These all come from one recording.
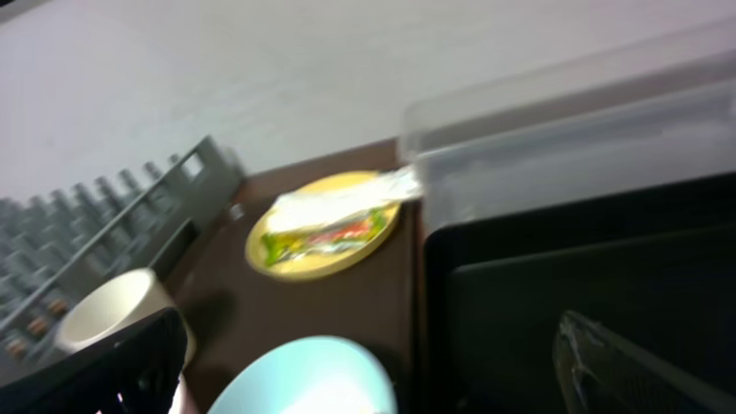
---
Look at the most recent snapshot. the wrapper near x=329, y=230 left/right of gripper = left
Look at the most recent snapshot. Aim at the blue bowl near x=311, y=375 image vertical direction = down
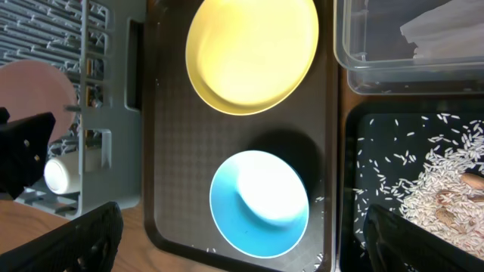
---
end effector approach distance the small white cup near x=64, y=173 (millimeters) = 230
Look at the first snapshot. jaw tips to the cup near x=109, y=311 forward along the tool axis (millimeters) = 175
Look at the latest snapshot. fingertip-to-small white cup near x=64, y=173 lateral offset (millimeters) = left 261
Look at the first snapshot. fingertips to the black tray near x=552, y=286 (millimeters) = 234
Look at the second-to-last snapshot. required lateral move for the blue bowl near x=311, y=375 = left
